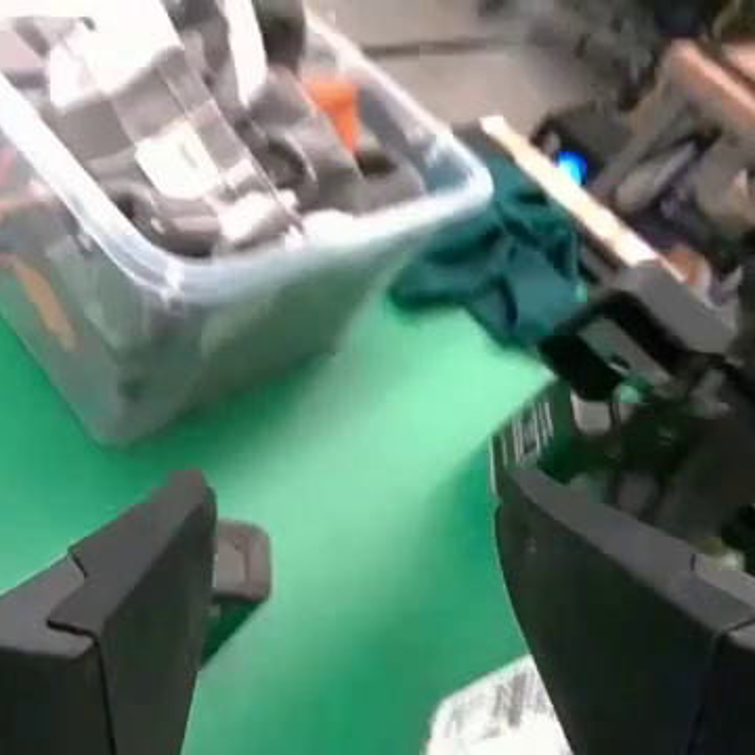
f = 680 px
Find the left/right offset of the box at pixel (152,328) relative to the tips of the gripper. Answer: 2.8 inches to the left
How far forward, along the gripper's axis, is the box at pixel (152,328) from the tips of the jaws? Answer: roughly 7.2 inches
